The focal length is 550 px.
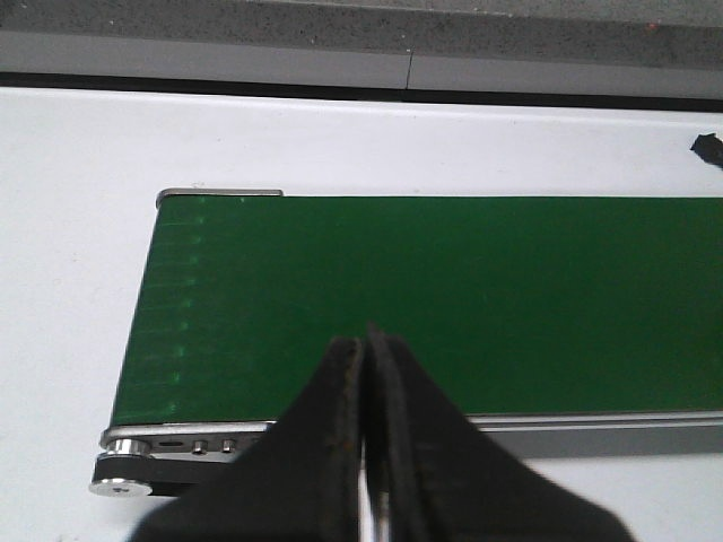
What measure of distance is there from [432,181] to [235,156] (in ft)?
0.56

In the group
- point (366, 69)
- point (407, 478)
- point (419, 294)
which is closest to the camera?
point (407, 478)

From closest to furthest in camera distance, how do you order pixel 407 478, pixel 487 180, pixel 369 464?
pixel 407 478 < pixel 369 464 < pixel 487 180

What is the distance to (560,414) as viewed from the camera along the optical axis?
284 millimetres

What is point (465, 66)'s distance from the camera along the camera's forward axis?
0.51 meters

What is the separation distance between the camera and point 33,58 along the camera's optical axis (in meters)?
0.50

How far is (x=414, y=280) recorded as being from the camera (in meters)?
0.33

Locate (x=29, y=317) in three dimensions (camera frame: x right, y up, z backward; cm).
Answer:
(-21.9, -4.7, -36.7)

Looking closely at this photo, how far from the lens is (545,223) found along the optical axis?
14.21 inches

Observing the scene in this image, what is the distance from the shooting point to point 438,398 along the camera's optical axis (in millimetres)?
89

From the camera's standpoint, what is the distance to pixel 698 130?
537 millimetres

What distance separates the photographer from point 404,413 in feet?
0.27

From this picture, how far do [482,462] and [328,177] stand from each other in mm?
409

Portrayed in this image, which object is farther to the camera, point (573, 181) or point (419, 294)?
point (573, 181)

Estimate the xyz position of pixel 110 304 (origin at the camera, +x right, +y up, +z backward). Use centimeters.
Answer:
(-17.1, -4.0, -37.8)

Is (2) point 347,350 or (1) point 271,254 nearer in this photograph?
(2) point 347,350

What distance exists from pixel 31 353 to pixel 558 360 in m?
0.32

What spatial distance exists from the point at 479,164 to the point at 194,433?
33.3 cm

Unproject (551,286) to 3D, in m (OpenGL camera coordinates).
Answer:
(0.113, -0.024, -0.331)

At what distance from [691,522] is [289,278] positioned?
0.27 m

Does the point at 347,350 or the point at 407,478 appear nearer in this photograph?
the point at 407,478

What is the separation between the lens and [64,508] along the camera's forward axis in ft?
0.99

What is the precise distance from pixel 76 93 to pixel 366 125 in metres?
0.27
